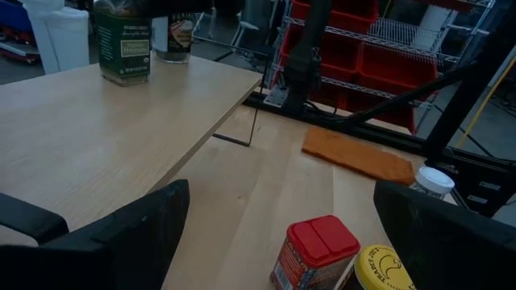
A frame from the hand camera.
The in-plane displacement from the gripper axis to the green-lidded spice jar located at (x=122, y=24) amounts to 150 millimeters to the left and 83 millimeters up.
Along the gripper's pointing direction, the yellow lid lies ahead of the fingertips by 53 millimeters.
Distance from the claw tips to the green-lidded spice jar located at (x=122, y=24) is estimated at 258 millimeters.
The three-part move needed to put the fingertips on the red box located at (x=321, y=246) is 46 millimeters to the right, 112 millimeters down and 98 millimeters forward.
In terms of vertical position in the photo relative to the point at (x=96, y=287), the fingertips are further up.
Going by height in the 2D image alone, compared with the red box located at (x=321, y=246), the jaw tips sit higher.
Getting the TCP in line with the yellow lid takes 81 millimeters to the right and 100 millimeters down.
